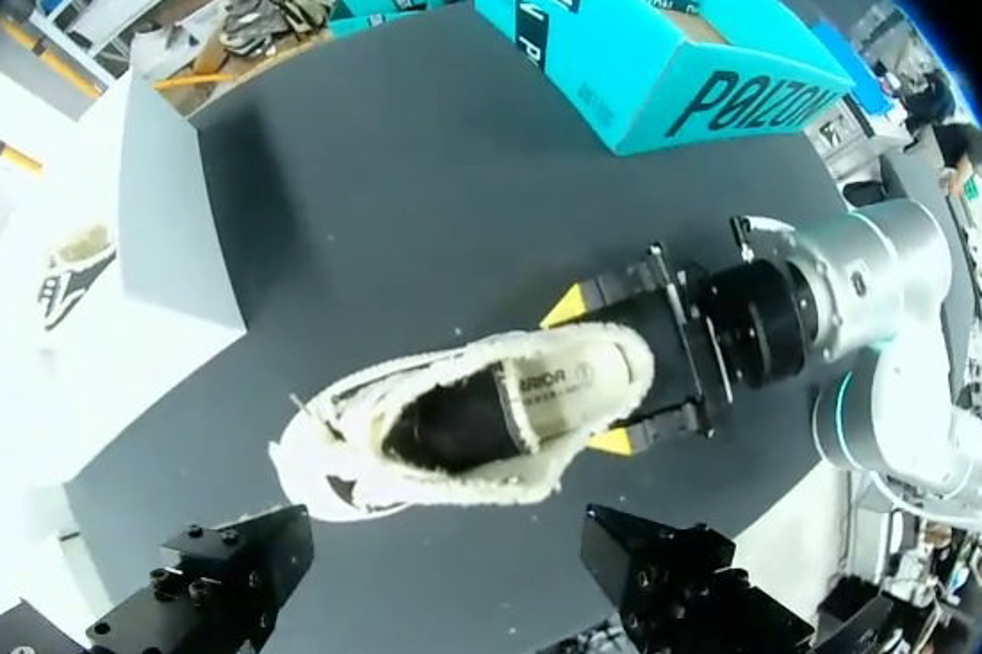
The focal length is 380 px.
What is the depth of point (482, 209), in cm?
28.1
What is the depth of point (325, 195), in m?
0.290
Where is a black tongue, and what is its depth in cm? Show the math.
Pixel: (453, 432)
Opposite edges: (384, 446), (507, 410)
Span in the image = sqrt((507 - 384)**2 + (446 - 410)**2) = 128 px
Real span ~ 7.0 cm
Distance from the camera = focal length * real span / span in the image = 380 * 7.0 / 128 = 20.8 cm
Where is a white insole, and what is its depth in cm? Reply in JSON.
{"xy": [571, 389], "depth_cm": 24.5}
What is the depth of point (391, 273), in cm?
28.4
